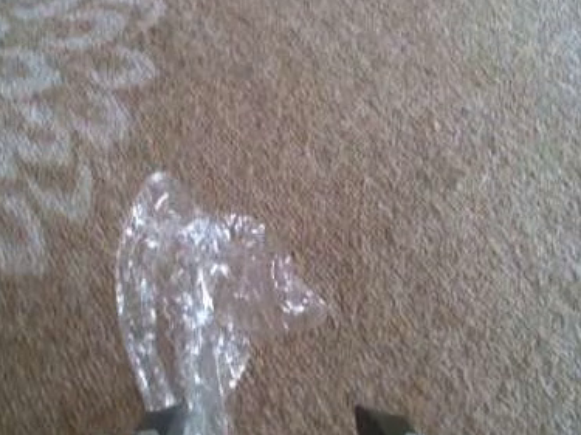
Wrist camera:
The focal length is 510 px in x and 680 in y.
What's the 3D distance the point at [79, 174] to the point at [292, 274]? Use a full sentence.
Answer:
Measured point to point, the point at [79, 174] and the point at [292, 274] are 146 mm apart.
Please tell me the depth of the point at [79, 174] as seen from the camera. Use a full sentence.
Answer:
The estimated depth of the point at [79, 174] from the camera is 315 mm.
For this image, determine the depth of the point at [292, 274]. Use a full sentence.
Answer:
The distance between the camera and the point at [292, 274] comes out to 291 mm.
In terms of distance to the camera, which is greater: the point at [226, 355] or the point at [378, 285]? Use a full sentence.
Answer:
Checking the point at [226, 355] against the point at [378, 285], the farther from the camera turns out to be the point at [378, 285].
How far is the point at [248, 333] away from the point at [226, 355]? Use a full sentence.
Answer:
The distance separating the point at [248, 333] and the point at [226, 355] is roughly 16 mm.
From this vantage point, how far off is the point at [19, 305]? Use a full sentence.
Answer:
The distance from the camera to the point at [19, 305] is 267 mm.
depth from camera for the point at [236, 259]
Tell me briefly.
Answer:
The depth of the point at [236, 259] is 283 mm.
